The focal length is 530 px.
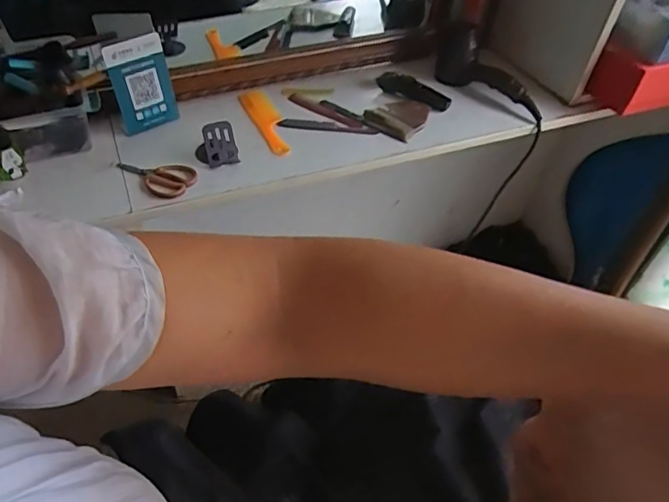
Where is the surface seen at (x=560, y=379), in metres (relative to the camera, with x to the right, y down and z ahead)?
(0.101, 0.059, 0.253)

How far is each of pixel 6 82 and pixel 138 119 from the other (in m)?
0.240

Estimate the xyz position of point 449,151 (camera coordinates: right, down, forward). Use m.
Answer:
(0.227, -0.202, 1.145)

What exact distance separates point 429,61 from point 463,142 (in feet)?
0.749

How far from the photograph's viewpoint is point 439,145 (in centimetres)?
114.3

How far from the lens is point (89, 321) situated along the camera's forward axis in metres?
0.189

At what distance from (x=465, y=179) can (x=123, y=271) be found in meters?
1.087

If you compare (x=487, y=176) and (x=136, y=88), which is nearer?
(x=136, y=88)

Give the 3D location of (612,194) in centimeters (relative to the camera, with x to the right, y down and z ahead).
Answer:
(76.6, -15.1, 161.8)

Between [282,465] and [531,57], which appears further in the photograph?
[531,57]

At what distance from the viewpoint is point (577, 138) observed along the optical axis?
1614mm

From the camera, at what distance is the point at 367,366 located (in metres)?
0.262

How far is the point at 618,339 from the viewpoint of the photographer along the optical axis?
0.239 metres

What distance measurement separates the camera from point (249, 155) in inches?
40.28

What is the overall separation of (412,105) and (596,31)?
0.354 metres

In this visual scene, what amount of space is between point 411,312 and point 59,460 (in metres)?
0.171

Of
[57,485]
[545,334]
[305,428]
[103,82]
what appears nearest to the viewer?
[57,485]

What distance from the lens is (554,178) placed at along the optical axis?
171.2cm

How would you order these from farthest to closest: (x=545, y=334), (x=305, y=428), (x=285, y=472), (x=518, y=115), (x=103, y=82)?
(x=518, y=115) > (x=103, y=82) > (x=305, y=428) > (x=285, y=472) > (x=545, y=334)

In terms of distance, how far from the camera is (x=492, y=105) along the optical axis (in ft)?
3.861

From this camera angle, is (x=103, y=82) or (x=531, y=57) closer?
(x=103, y=82)

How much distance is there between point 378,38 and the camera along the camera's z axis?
1245 mm

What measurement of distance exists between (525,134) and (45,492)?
1.135m
